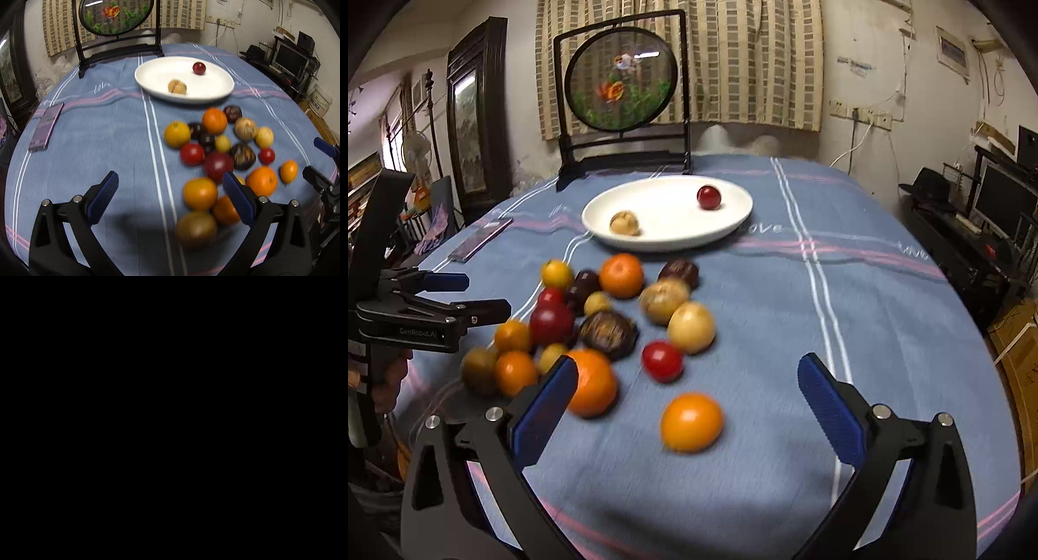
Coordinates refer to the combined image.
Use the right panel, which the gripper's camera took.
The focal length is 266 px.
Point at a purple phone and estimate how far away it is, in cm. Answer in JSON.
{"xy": [479, 239], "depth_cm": 39.1}
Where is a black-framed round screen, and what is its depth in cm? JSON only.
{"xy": [621, 82], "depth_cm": 49.7}
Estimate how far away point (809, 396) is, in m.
0.10
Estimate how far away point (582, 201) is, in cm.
50.0
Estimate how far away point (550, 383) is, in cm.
8.2
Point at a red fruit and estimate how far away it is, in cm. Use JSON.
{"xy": [707, 197], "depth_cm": 39.3}
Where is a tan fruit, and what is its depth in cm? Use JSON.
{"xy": [623, 223], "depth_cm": 32.8}
